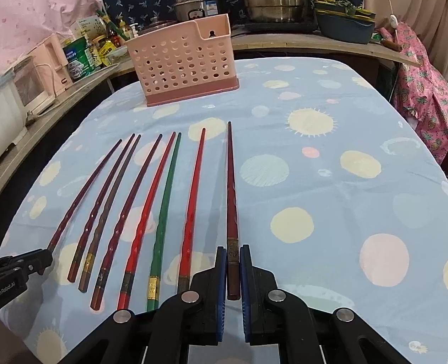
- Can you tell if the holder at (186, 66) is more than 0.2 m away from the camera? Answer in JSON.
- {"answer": true}
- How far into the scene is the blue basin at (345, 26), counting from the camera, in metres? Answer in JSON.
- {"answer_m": 0.523}
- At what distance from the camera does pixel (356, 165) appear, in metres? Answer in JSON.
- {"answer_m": 0.202}
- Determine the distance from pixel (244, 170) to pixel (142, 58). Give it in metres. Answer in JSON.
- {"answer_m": 0.297}
